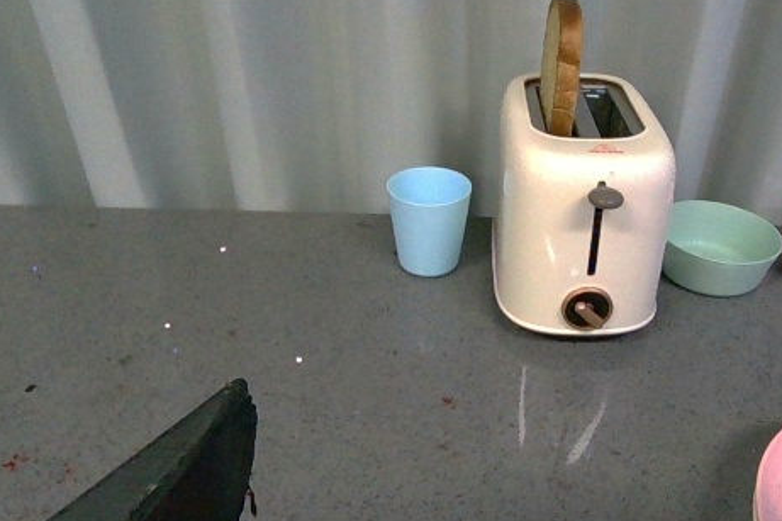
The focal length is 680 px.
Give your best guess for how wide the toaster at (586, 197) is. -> I'd put it at 12.7 centimetres.
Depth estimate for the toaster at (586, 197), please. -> Looks like 47.8 centimetres.
